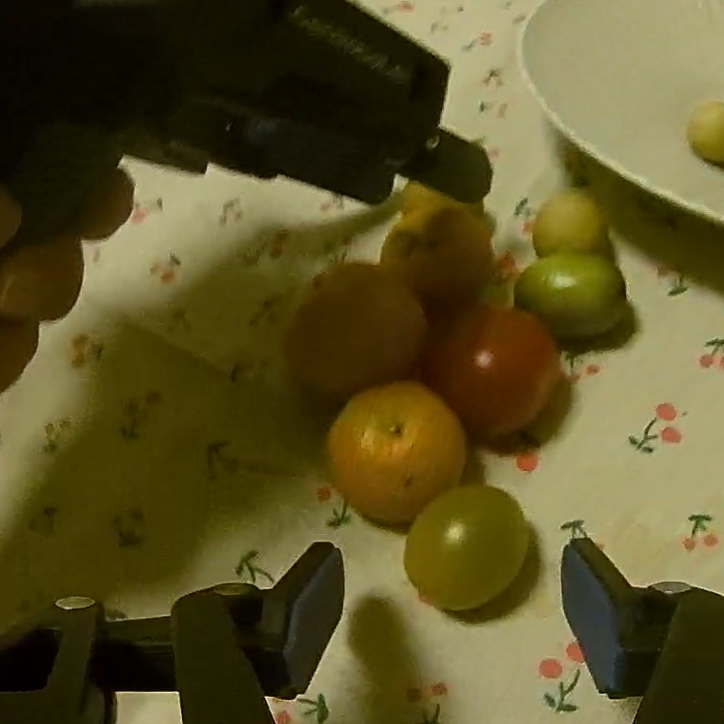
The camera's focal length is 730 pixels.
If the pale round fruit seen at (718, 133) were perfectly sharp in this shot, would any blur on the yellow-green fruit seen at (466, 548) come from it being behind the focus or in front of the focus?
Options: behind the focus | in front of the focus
in front of the focus
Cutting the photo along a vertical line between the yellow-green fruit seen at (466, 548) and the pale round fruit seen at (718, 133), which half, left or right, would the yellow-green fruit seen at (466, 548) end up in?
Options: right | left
left
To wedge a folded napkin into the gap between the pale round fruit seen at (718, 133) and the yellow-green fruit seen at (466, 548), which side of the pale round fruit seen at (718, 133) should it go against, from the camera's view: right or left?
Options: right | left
left
